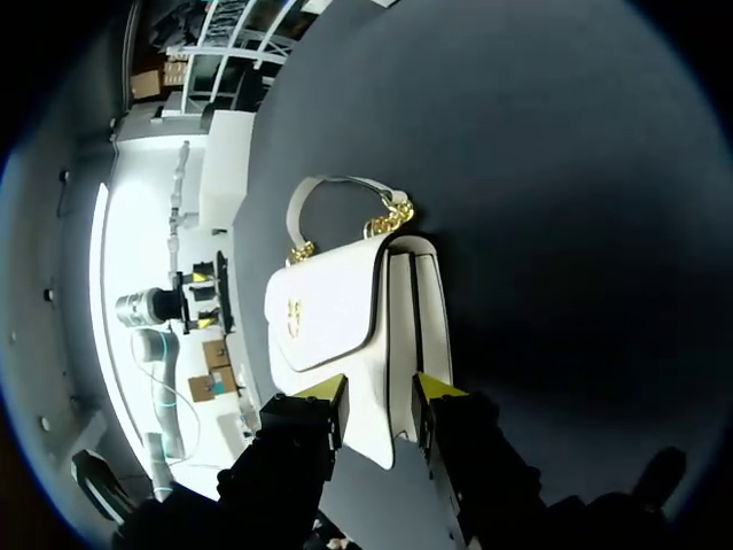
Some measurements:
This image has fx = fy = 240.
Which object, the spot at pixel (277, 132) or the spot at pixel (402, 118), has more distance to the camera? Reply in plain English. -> Of the spot at pixel (277, 132) and the spot at pixel (402, 118), the one with the larger depth is the spot at pixel (277, 132).
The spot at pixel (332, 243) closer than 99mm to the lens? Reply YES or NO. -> NO
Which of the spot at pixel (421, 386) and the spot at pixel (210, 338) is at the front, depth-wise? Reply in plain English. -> Comparing how far the spot at pixel (421, 386) and the spot at pixel (210, 338) are from the camera, the nearer is the spot at pixel (421, 386).
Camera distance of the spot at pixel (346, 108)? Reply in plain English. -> From the viewpoint of this photo, the spot at pixel (346, 108) is 213mm away.
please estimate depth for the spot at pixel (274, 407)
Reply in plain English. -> Along the camera's viewing axis, the spot at pixel (274, 407) is 80mm out.
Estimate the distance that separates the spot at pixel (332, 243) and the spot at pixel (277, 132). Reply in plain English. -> The straight-line distance between the spot at pixel (332, 243) and the spot at pixel (277, 132) is 331mm.
